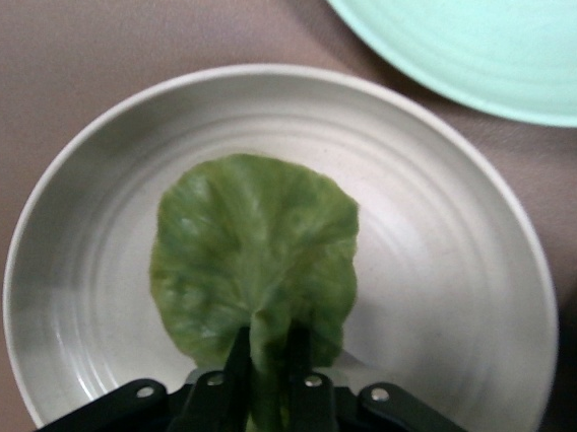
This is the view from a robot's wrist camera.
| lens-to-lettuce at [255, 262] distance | 5.1in |
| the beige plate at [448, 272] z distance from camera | 5.7in |
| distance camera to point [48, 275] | 6.1in |
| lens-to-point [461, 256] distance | 5.6in |
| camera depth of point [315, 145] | 5.5in |
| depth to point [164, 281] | 5.6in |
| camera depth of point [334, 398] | 4.3in |
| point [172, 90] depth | 4.8in |
